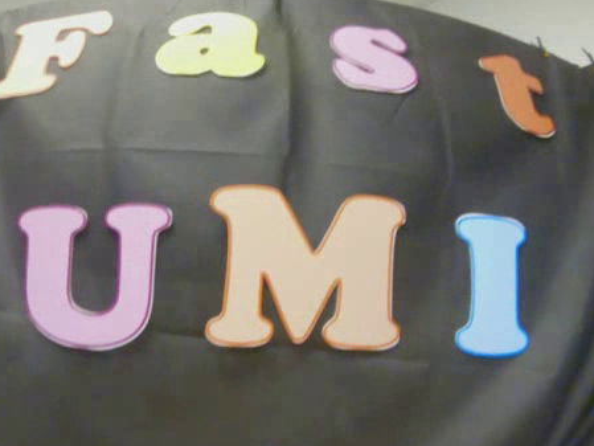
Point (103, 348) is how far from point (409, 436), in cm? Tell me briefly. In the real scene, point (409, 436) and point (103, 348) are separated by 58.5 cm, point to point.
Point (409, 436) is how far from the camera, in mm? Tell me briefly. From the lens, point (409, 436) is about 677 mm away.
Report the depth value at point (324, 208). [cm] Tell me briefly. In this image, the depth of point (324, 208) is roughly 79.2 cm.
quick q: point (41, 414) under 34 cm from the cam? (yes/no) No.
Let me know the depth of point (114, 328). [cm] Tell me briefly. The distance from the camera to point (114, 328) is 68.3 cm.
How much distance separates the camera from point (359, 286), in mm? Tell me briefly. Point (359, 286) lies at roughly 752 mm from the camera.
